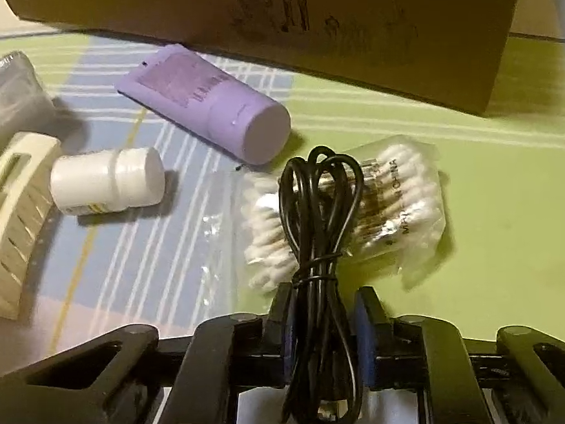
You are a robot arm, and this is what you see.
Q: Hit the purple tube from its right side, as seen in the image: would it move toward the picture's middle?
[A] no [B] yes
A: [A] no
Q: Turning the picture 90 degrees anticlockwise into portrait, which half would hold the purple tube, the bottom or top?
[A] bottom [B] top
A: [A] bottom
